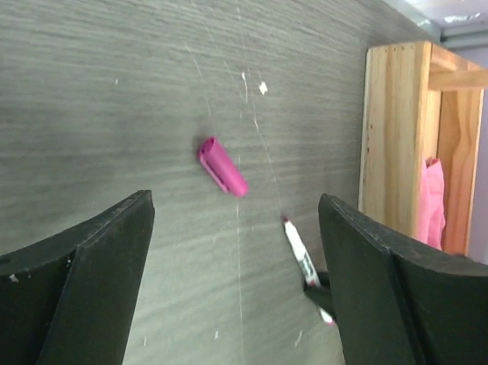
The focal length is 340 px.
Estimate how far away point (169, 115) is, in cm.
17.7
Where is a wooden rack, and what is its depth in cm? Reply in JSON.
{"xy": [424, 90], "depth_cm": 28.9}
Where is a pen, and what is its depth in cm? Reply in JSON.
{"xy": [299, 250], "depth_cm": 26.9}
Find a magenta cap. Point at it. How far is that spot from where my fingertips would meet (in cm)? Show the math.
Where the fingertips would meet: pixel (235, 199), depth ≈ 14.9 cm
Magenta cap: pixel (214, 157), depth ≈ 18.9 cm
Forward = object depth - fingertip depth = 18.9 - 14.9 = 4.0 cm
Right of the fingertips ≈ -1.2 cm
Down from the fingertips ≈ -1.8 cm
Straight-line distance = √(forward² + right² + down²) = √(4.0² + (-1.2)² + (-1.8)²) = 4.5 cm
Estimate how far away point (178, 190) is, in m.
0.185
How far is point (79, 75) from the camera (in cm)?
14.4
